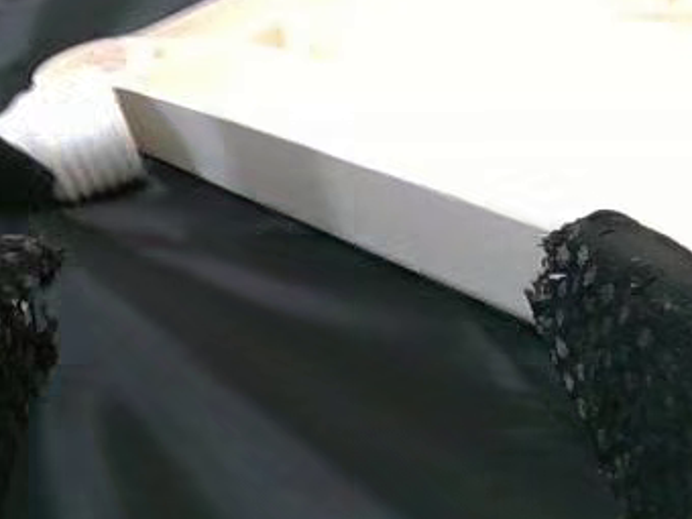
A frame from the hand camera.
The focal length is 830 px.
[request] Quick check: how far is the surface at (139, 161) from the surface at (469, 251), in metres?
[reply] About 0.152 metres.
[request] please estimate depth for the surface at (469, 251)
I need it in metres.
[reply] About 0.207 metres.
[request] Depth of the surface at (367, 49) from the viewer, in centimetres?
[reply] About 35.2 centimetres.
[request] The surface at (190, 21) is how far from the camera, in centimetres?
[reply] About 37.5 centimetres.
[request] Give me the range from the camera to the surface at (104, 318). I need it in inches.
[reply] About 9.0 inches.
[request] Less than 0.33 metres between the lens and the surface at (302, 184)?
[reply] Yep.
